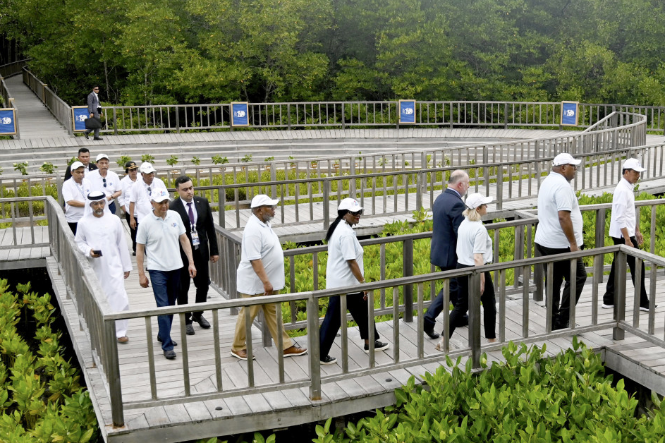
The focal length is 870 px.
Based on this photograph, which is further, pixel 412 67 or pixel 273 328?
pixel 412 67

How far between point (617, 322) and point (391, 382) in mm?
2326

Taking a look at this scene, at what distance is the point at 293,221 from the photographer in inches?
601

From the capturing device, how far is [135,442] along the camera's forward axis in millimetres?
6698

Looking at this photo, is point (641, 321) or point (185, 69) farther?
point (185, 69)

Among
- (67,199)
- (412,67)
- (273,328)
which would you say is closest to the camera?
(273,328)

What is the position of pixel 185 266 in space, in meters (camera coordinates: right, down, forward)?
(-1.57, 0.49, 9.28)

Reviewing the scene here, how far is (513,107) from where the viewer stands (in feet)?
103

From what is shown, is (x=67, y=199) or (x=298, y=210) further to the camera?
(x=298, y=210)

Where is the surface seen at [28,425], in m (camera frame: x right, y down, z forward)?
(-2.99, 2.00, 8.55)

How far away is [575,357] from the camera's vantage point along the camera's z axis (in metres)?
7.83

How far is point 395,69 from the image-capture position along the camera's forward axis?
35.9 m

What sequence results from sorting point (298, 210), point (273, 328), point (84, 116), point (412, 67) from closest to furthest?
point (273, 328)
point (298, 210)
point (84, 116)
point (412, 67)

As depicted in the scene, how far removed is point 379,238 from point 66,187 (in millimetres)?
5045

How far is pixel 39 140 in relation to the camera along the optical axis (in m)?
27.2

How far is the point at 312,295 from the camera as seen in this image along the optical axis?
6889 mm

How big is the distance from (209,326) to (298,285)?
247cm

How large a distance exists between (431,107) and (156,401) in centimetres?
2966

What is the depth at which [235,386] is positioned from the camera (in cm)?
725

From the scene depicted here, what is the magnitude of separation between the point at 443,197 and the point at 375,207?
302 inches

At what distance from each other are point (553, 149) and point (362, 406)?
44.7 ft

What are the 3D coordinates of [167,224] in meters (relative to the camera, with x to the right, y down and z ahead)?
(-1.63, 0.03, 8.57)

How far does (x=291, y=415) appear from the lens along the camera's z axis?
709 cm
